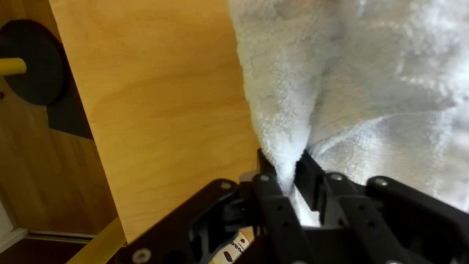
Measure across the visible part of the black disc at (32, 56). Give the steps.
Real span ≈ 40.4 cm
Edge pixels: (24, 19), (44, 104)
Span in the image = √((44 − 24)² + (104 − 19)²) = 87 px
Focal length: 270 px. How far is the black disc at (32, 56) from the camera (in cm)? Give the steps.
Distance from the camera = focal length × real span / span in the image = 270 × 40.4 / 87 = 125.4 cm
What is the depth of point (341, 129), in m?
0.154
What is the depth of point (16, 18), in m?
1.280
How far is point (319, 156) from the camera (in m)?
0.168
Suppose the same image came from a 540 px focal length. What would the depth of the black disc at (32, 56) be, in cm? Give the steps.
Distance from the camera = focal length × real span / span in the image = 540 × 40.4 / 87 = 250.8 cm
